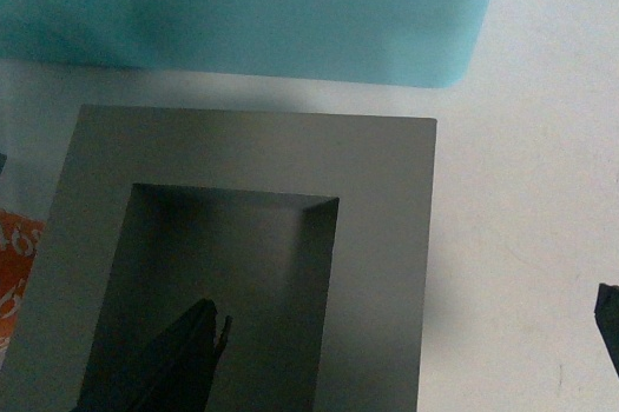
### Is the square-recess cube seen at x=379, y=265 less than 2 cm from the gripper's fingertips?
yes

